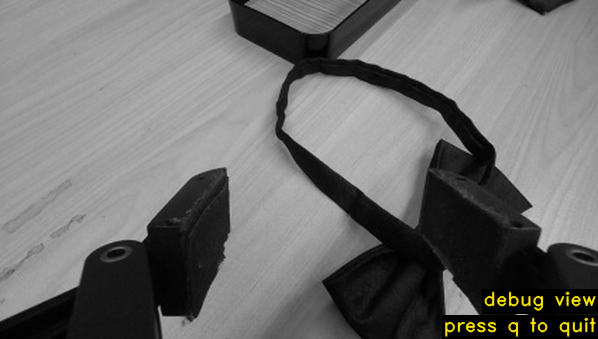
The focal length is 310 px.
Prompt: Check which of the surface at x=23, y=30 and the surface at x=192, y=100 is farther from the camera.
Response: the surface at x=23, y=30

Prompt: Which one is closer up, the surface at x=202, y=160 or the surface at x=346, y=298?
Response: the surface at x=346, y=298

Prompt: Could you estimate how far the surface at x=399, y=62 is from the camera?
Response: 23.9 centimeters

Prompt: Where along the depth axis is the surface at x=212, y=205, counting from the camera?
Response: 8.1 centimeters

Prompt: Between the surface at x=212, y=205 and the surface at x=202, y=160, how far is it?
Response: 11.7 centimeters

